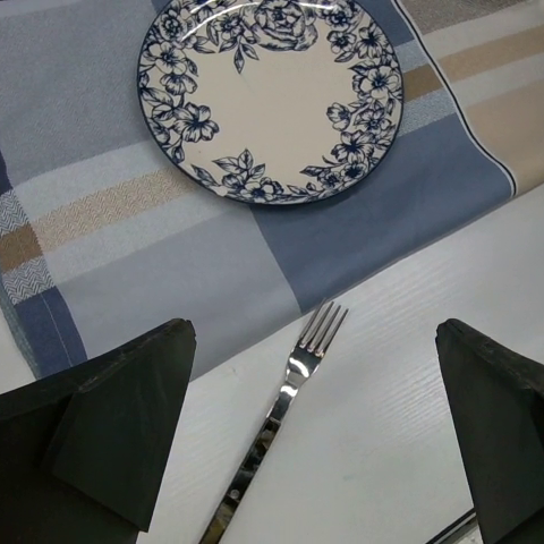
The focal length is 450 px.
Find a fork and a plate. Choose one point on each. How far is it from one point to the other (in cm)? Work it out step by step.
Fork: at (319, 333), depth ≈ 35.3 cm
Plate: at (270, 99), depth ≈ 37.3 cm
Difference across the image ≈ 19.9 cm
Depth difference = 37.3 - 35.3 = 2.0 cm
Total distance = √(difference across the image² + depth difference²) = √(19.9² + 2.0²) = 20.0 cm
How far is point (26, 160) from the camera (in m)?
0.33
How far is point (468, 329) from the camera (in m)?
0.13
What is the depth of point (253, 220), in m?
0.35
